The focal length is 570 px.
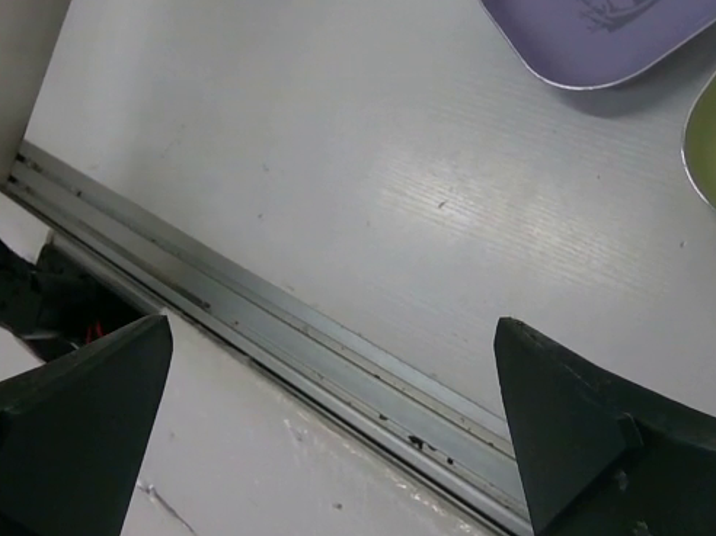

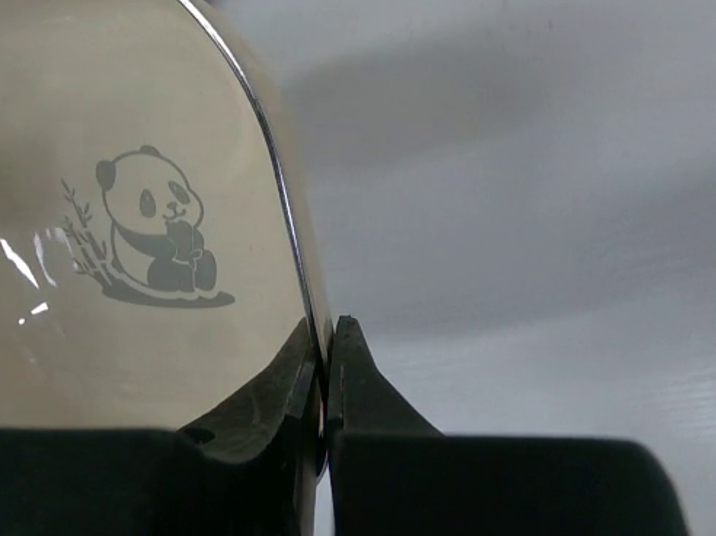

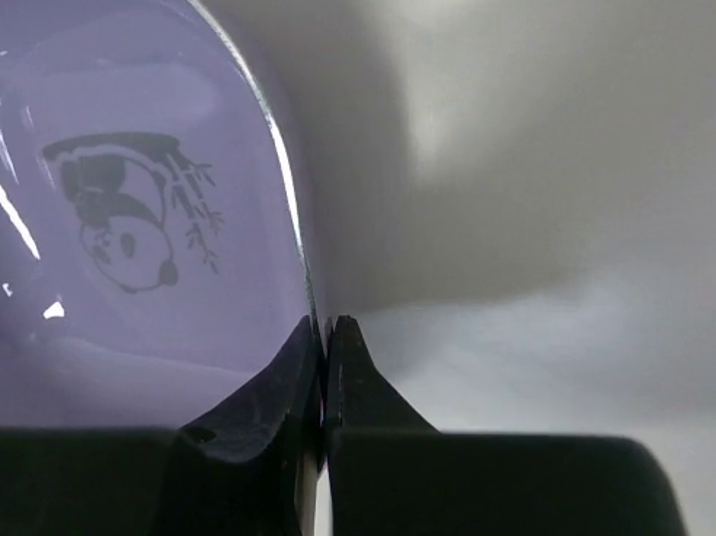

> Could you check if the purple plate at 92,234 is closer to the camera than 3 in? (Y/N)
N
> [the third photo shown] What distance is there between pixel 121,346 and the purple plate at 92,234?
1.6 in
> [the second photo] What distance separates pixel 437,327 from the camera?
11.8 in
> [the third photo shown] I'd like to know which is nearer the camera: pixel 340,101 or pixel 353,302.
pixel 340,101
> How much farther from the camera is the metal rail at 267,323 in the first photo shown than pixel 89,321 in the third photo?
10.8 in
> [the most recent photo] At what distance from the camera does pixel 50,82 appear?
6.1 in
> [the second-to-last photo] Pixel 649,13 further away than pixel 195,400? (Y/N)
Y
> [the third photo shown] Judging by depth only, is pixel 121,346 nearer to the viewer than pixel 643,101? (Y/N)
N
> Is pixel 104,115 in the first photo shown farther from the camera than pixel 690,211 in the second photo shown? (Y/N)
Y
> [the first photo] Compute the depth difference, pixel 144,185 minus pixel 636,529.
18.8 in
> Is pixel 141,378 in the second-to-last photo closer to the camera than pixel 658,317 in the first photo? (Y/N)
Y
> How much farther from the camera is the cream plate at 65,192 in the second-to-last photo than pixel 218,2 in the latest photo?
1.7 in
